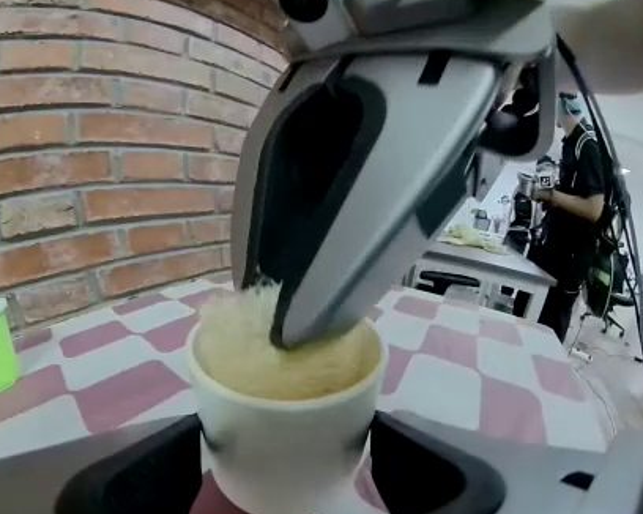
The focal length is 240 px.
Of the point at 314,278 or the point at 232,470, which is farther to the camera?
the point at 314,278

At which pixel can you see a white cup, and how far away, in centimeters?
[286,439], 4.7 centimeters

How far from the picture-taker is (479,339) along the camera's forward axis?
286mm

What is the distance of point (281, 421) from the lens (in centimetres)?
5.3

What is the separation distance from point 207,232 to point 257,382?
16.97 inches

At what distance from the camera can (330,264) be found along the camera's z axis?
83mm

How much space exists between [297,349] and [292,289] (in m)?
0.03

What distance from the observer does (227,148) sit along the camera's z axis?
1.530 ft

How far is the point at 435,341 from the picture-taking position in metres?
0.28

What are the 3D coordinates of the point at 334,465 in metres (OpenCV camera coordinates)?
(0.006, 0.058, 0.052)

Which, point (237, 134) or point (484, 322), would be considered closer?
point (484, 322)

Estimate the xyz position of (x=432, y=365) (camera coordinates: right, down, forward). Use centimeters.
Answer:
(12.1, 11.0, 22.9)

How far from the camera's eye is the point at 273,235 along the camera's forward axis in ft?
0.37

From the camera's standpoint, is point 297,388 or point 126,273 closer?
point 297,388

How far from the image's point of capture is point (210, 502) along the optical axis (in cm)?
7.8

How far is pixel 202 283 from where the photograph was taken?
1.383 feet

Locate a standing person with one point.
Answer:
(571, 201)

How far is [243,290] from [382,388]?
163 millimetres

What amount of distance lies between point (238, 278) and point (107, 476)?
0.09m
